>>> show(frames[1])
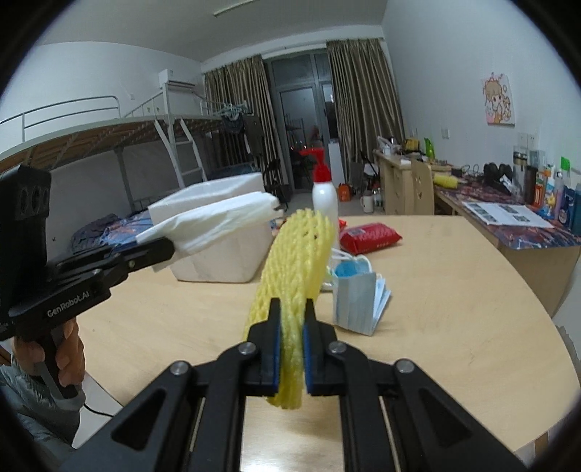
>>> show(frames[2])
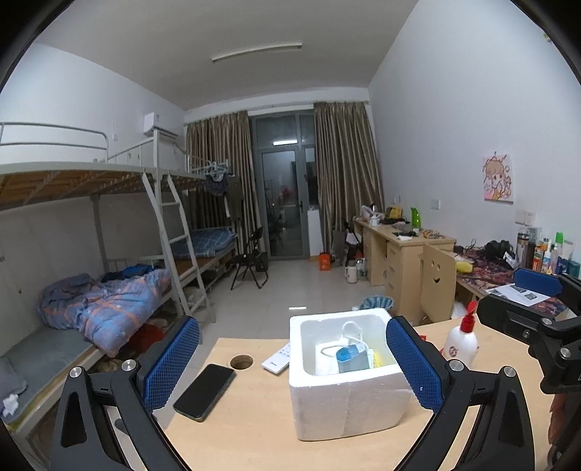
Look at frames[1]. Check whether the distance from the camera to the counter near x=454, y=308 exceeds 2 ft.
Nope
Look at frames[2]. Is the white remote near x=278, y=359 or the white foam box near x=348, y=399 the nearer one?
The white foam box
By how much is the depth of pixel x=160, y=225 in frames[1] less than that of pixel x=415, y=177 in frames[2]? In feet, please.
6.5 ft
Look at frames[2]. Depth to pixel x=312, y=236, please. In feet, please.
12.4 ft
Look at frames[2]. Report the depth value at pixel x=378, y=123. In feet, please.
9.6 ft
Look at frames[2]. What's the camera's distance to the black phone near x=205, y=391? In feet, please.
1.2 ft
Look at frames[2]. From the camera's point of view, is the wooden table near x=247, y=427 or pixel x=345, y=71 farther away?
Pixel x=345, y=71
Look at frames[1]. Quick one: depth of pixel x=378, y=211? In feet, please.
8.5 ft
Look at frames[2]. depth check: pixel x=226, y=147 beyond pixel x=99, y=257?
Yep
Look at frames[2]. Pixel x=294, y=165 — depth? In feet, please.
11.8 ft
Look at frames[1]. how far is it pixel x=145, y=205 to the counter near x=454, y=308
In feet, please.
9.4 ft
